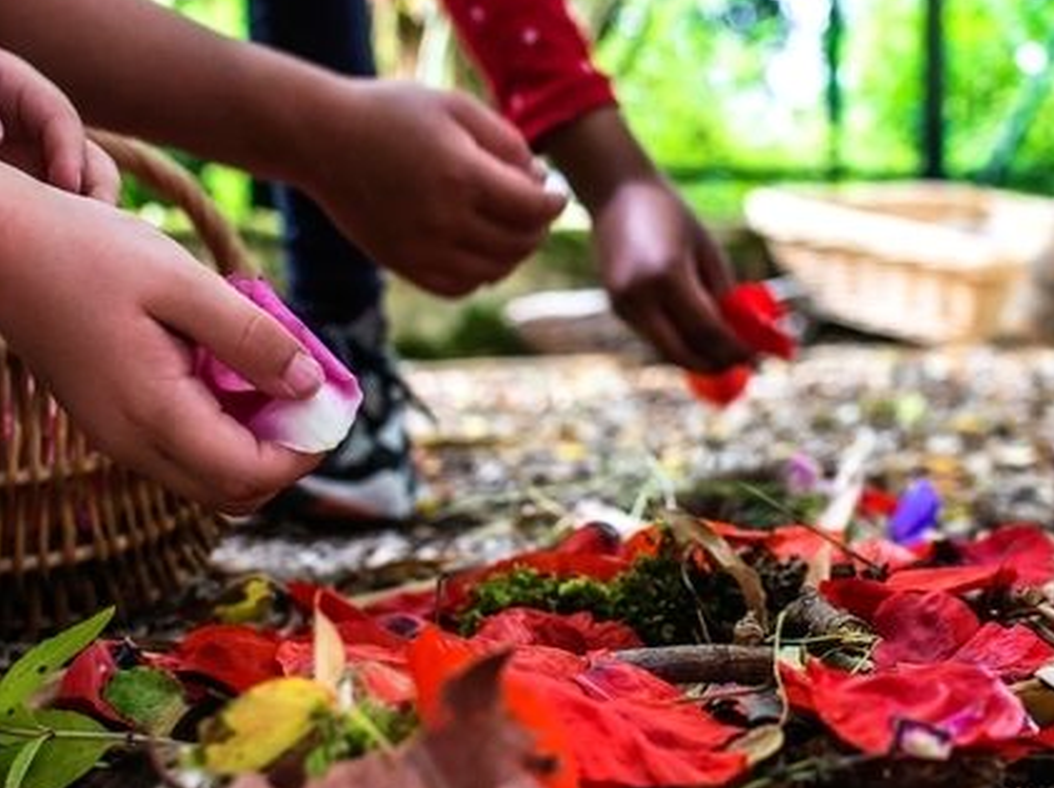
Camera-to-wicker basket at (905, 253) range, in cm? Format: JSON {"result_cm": 255.1}
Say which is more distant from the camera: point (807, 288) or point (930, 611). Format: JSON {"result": "point (807, 288)"}
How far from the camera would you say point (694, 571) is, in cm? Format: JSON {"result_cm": 102.3}
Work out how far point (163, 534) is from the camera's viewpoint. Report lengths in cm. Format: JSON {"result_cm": 120.0}
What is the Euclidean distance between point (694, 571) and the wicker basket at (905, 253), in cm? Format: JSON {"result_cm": 155.5}
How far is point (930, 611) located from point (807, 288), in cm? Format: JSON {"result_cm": 176.3}
